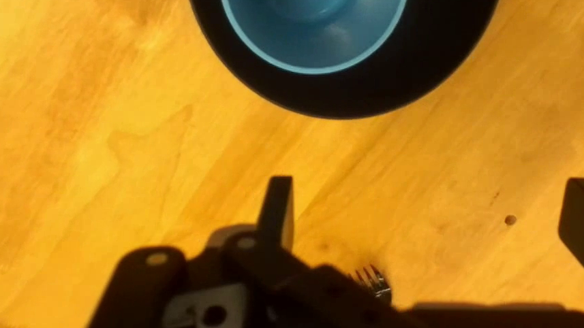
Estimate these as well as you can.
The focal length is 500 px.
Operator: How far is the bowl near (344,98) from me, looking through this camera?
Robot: 30.0 cm
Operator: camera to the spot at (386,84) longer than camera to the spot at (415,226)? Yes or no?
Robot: No
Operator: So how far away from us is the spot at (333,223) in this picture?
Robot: 38.8 cm
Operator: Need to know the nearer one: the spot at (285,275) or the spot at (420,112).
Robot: The spot at (285,275)
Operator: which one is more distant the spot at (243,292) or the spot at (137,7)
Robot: The spot at (137,7)
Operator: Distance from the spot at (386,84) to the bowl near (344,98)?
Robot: 2.9 cm
